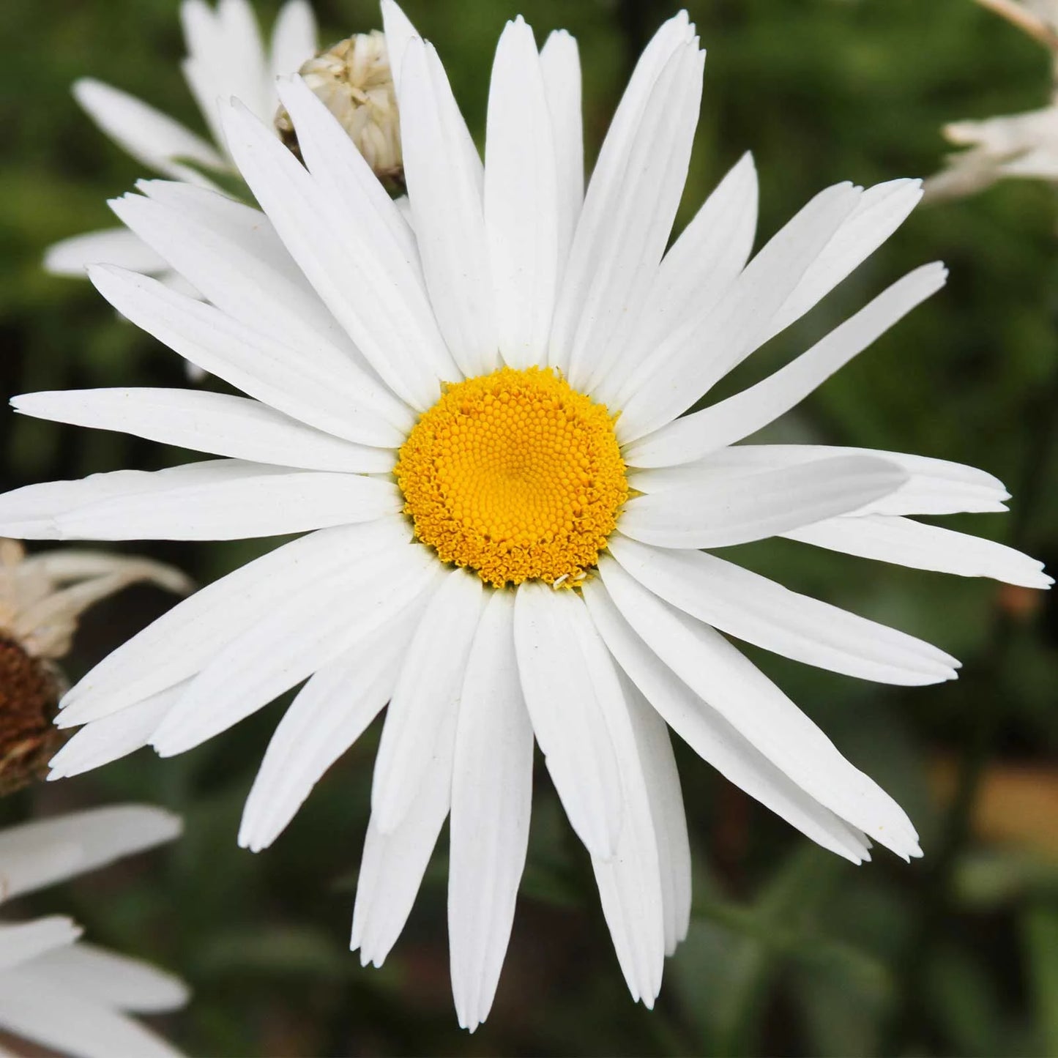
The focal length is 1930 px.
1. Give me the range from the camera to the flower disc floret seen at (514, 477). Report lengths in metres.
I'd estimate 0.18m.
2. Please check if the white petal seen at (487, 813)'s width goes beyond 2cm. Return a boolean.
false
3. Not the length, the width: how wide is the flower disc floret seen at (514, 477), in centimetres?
That'd be about 2cm.
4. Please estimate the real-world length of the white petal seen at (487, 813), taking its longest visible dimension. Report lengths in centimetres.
That's around 4cm.
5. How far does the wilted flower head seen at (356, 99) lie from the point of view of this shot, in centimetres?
Looks like 18cm.
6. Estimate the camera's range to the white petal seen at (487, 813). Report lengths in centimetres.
Estimated at 16cm.
